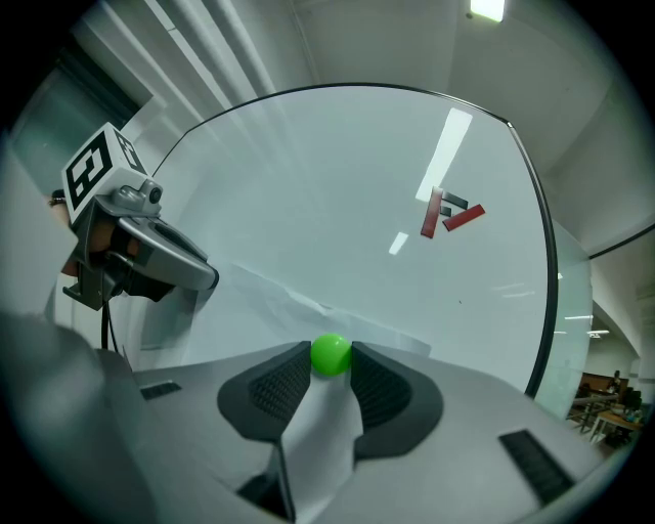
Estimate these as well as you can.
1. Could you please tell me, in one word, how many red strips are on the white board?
Two
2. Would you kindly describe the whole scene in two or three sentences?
A fisheye view shows a gripper with dark, textured fingertips and a bright green round shape between them, in front of a glossy white surface with a dark rim. A few red and dark grey pieces sit on the surface, and another handheld device with a black-and-white marker cube is on the left. Part of a room with tables is visible at the lower right.
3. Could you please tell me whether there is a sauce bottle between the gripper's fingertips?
No, there is no sauce bottle between the fingertips.
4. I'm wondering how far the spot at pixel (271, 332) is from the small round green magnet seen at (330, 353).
Going straight from the small round green magnet seen at (330, 353) to the spot at pixel (271, 332) covers 49 millimetres.
